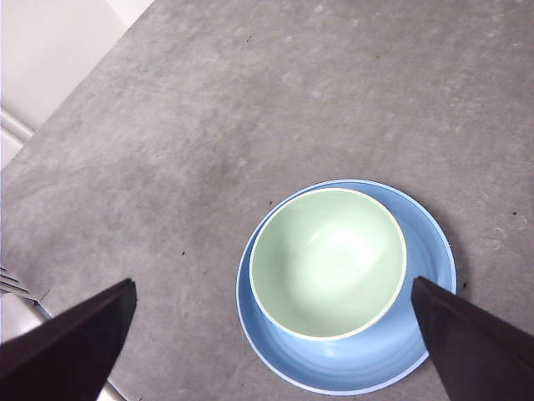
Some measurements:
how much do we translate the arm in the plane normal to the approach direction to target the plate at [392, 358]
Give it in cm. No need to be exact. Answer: Right 10 cm and down 16 cm.
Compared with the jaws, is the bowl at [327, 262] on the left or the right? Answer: Right.
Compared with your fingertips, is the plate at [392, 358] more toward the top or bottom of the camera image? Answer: Bottom.
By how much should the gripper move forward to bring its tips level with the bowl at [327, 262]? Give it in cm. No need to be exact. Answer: 22 cm.
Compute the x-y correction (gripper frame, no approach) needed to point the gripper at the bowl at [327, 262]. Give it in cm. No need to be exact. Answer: Right 5 cm and down 12 cm.
